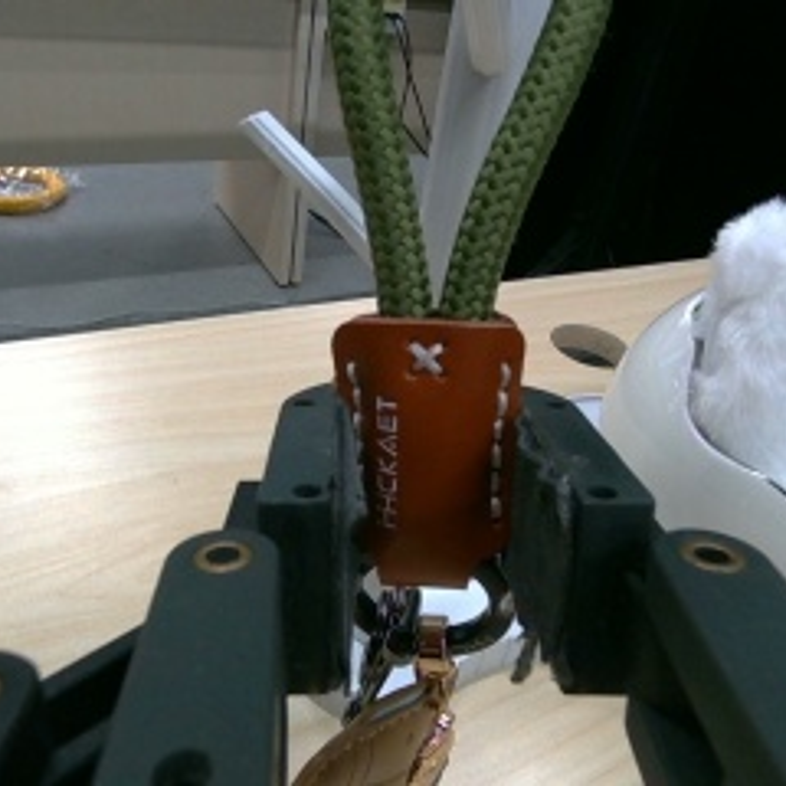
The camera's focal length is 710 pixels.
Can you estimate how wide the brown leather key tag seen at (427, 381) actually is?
0.021 metres
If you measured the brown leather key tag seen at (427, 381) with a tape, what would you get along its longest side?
0.037 metres
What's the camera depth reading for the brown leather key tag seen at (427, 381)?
0.096 metres
